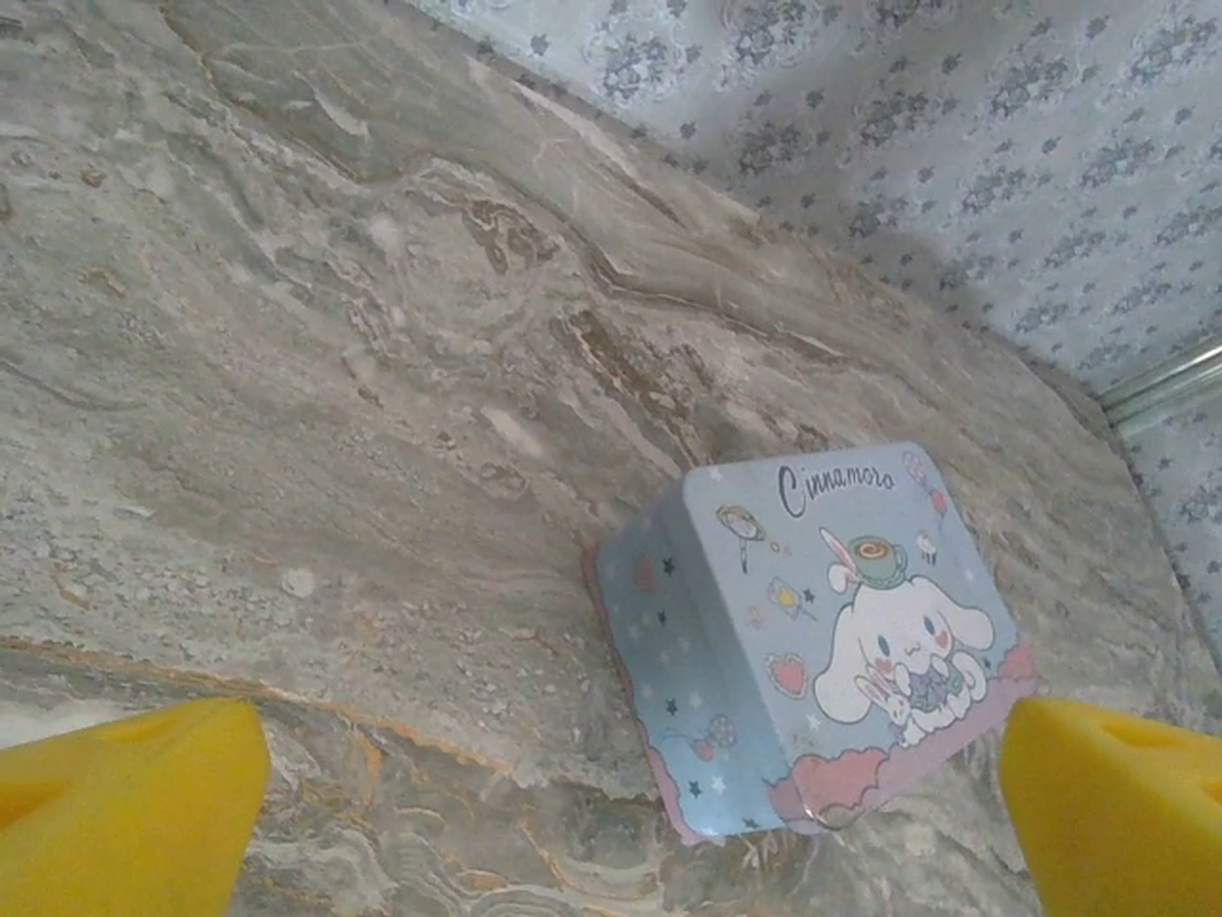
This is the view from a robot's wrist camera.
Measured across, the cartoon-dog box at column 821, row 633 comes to 12.9 cm.
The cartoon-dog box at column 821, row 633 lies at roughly 27.3 cm from the camera.
